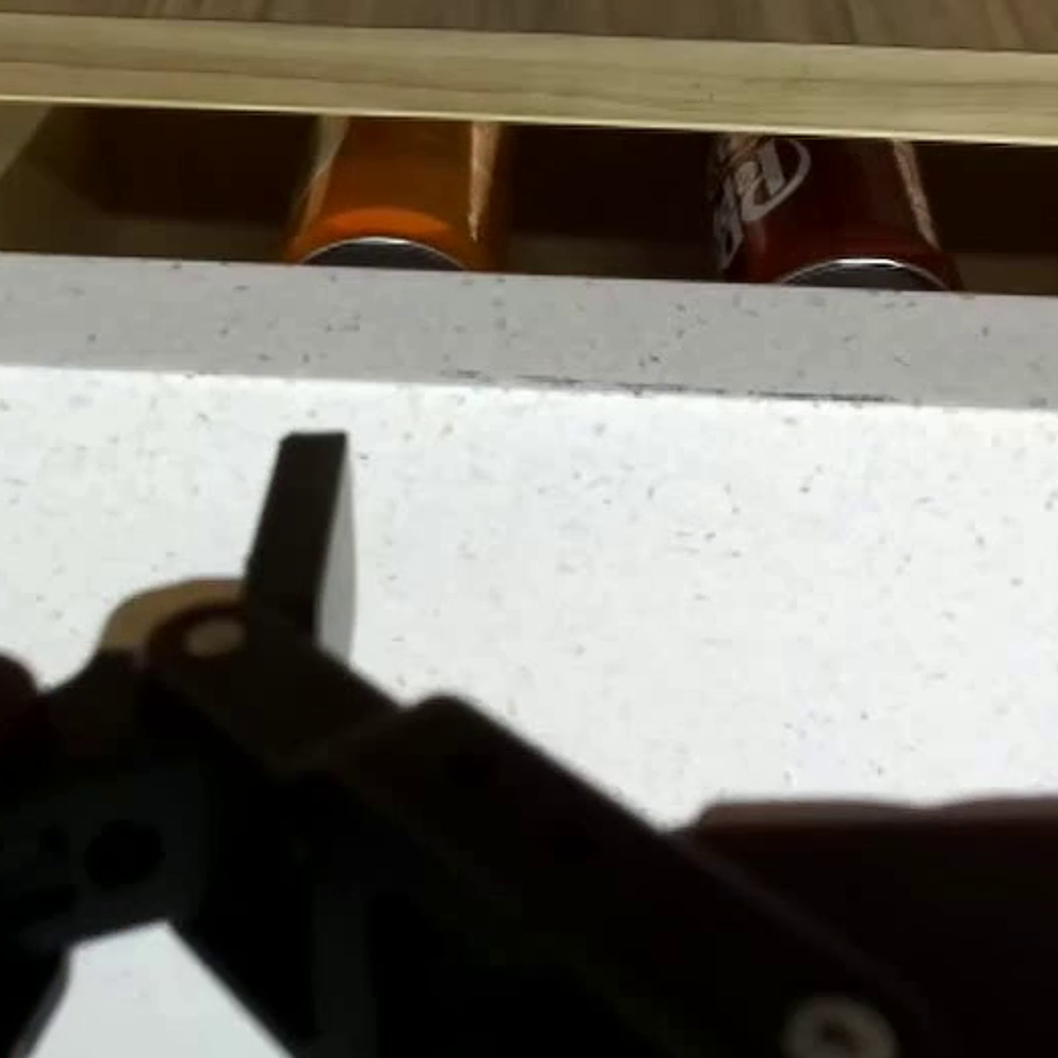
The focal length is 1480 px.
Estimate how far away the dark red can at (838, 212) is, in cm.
35.3
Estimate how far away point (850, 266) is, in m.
0.34
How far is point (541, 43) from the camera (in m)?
0.29
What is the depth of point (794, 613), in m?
0.34
